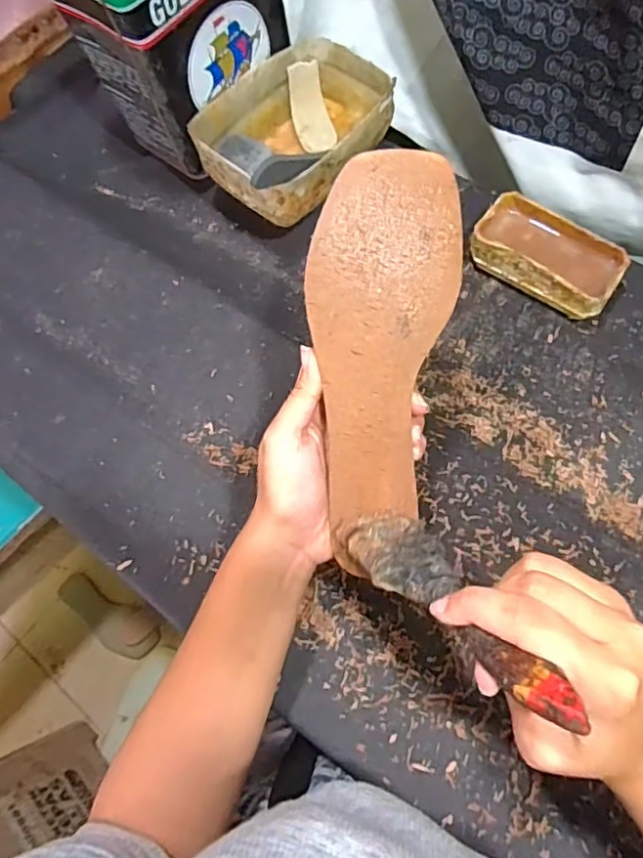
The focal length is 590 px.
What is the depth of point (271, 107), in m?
0.522
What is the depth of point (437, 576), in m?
0.252
